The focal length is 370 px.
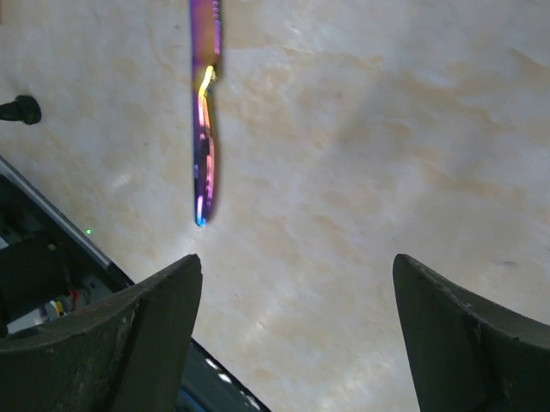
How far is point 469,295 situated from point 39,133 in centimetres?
35.8

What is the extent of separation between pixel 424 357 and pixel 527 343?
0.051m

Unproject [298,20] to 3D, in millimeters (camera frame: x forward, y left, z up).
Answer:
(188, -12, 95)

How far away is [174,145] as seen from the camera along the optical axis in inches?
10.25

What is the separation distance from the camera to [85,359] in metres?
0.072

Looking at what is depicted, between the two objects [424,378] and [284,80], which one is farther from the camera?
[284,80]

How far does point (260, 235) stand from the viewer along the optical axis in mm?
251

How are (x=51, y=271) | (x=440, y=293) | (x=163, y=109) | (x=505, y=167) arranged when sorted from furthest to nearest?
(x=51, y=271), (x=163, y=109), (x=505, y=167), (x=440, y=293)

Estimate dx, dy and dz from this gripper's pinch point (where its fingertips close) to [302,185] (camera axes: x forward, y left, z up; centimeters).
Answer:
(7.2, -0.7, 3.3)

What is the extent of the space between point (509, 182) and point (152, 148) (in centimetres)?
22.6

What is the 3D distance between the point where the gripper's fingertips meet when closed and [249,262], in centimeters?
12.0

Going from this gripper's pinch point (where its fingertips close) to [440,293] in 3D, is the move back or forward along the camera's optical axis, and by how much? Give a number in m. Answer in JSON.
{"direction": "back", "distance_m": 0.053}

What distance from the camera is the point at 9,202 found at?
38.3 centimetres

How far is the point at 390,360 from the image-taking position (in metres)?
0.233

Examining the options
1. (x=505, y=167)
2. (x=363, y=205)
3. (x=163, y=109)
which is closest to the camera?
(x=505, y=167)

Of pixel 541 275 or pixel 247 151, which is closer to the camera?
pixel 541 275

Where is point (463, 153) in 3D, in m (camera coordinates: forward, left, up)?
(0.170, -0.090, 0.025)

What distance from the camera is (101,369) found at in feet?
0.254

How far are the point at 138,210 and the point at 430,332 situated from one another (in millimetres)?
256

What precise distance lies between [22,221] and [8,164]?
2.23 inches

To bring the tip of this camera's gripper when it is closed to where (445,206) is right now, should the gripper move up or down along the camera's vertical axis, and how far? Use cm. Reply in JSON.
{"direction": "up", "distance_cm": 2.1}

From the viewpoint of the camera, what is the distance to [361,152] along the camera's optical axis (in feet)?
0.641

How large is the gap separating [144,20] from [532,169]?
23.3 cm

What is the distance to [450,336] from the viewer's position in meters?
0.088

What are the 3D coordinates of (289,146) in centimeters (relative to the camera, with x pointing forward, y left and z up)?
(21.6, -0.9, 3.5)

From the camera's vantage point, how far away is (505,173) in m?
0.164

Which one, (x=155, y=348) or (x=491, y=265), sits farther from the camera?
(x=491, y=265)
